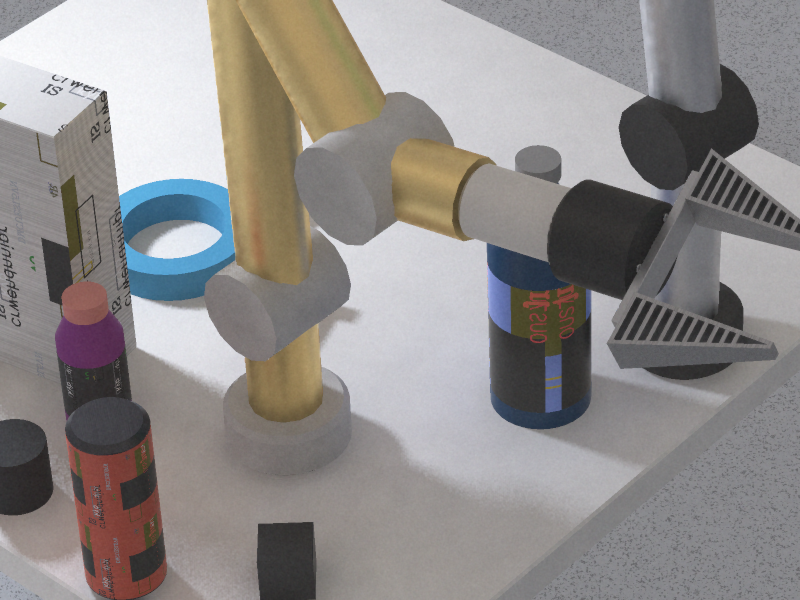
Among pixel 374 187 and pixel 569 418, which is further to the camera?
pixel 569 418

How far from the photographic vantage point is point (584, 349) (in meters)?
2.110

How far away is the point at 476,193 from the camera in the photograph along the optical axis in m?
1.786

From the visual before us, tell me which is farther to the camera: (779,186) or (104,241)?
(779,186)

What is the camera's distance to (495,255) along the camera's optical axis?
81.09 inches

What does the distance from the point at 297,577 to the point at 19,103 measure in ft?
1.192

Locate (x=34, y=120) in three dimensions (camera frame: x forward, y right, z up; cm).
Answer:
(205.4, -23.8, 11.7)

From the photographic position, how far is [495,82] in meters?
2.450

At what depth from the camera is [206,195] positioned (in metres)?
2.312

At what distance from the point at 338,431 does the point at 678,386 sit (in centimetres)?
24.2

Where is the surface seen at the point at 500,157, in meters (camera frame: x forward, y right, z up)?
(2.374, 0.076, 0.107)

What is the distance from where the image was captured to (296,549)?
2.001 metres

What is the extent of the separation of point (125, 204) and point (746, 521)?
0.885 m

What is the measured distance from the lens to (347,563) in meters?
2.041

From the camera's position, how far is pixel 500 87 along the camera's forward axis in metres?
2.445

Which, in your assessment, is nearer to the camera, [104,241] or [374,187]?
[374,187]

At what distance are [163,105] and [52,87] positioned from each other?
36.3 cm
